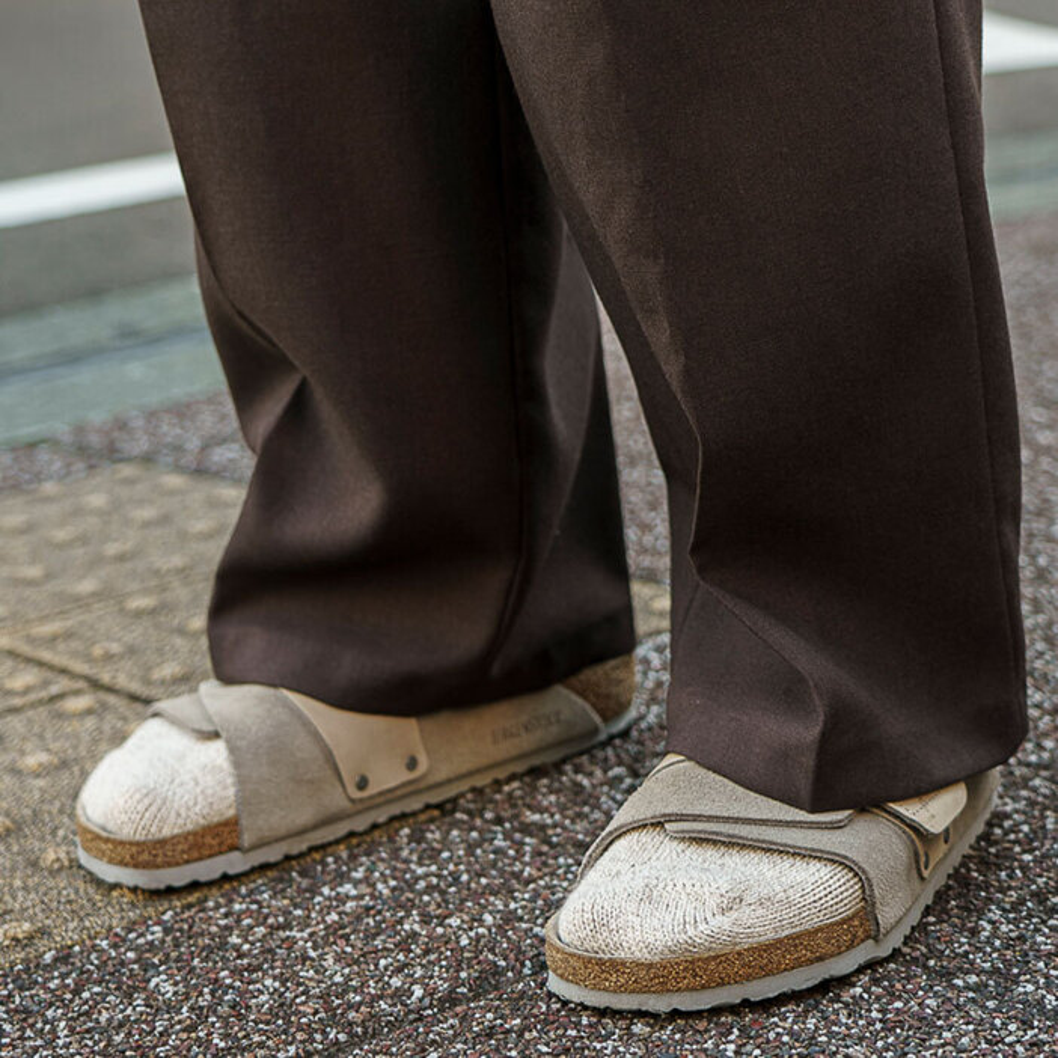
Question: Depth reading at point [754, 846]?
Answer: 89.6 cm.

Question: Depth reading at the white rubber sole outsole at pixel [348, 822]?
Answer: 103.4 cm.

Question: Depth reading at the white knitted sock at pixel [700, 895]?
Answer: 88.0 cm.

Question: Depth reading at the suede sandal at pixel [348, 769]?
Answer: 102.7 cm.

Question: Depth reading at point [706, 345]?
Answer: 86.6 cm.

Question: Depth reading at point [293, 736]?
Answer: 101.8 cm.

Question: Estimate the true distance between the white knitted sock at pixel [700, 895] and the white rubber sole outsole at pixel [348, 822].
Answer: 21.1 cm.

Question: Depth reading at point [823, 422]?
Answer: 87.8 cm.

